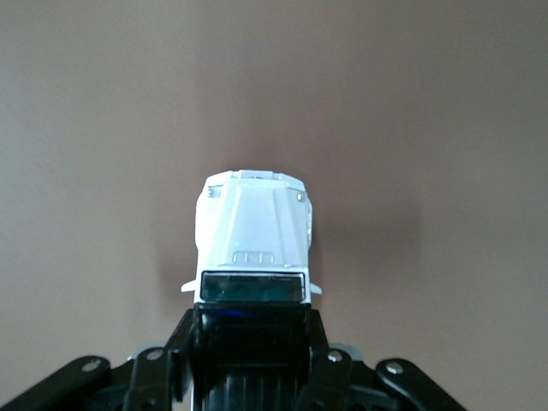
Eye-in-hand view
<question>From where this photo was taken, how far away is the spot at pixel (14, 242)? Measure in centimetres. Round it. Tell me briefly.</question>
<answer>The distance from the camera to the spot at pixel (14, 242) is 17 centimetres.</answer>
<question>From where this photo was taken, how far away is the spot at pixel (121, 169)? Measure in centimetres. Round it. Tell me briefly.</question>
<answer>The distance from the camera to the spot at pixel (121, 169) is 18 centimetres.</answer>
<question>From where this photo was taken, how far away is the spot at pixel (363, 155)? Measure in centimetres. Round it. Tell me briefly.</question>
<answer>The distance from the camera to the spot at pixel (363, 155) is 18 centimetres.</answer>
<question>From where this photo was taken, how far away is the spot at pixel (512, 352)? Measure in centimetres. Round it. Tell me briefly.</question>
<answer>The distance from the camera to the spot at pixel (512, 352) is 19 centimetres.</answer>
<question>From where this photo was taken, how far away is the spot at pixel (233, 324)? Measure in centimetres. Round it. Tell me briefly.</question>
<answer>The distance from the camera to the spot at pixel (233, 324) is 12 centimetres.</answer>
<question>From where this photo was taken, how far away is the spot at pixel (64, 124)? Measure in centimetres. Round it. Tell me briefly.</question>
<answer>The distance from the camera to the spot at pixel (64, 124) is 18 centimetres.</answer>
